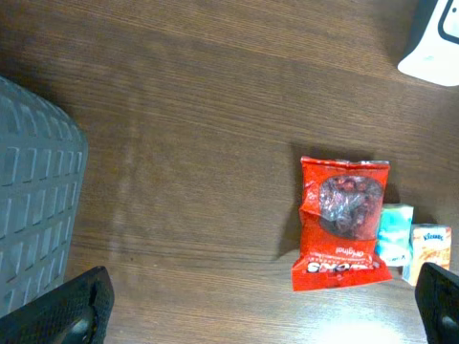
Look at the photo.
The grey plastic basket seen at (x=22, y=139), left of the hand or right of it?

left

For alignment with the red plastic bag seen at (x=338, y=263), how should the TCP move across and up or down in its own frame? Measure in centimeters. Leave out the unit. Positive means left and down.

(-8.4, 18.4)

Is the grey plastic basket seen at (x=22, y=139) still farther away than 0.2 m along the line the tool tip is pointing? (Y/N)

N

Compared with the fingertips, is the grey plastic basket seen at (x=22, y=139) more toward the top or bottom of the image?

top

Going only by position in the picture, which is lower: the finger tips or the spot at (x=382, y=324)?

the spot at (x=382, y=324)

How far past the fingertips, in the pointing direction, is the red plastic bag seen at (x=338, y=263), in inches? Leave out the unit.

8.3

